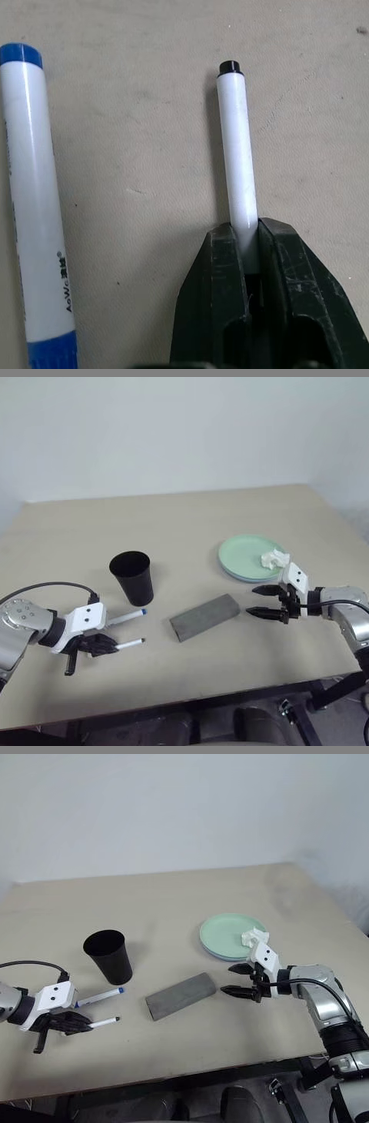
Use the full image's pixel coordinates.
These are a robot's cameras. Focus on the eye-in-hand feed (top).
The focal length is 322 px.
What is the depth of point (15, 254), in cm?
9.3
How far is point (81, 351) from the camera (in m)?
0.090
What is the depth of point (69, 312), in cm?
8.2
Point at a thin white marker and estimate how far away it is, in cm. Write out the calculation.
Location: (237, 162)
Endpoints: (228, 61), (249, 274)
Apparent size = √((249 − 228)² + (274 − 61)²) = 214 px
Physical size ≈ 6.8 cm
Distance from the camera = focal length × physical size / apparent size = 322 × 6.8 / 214 = 10.2 cm
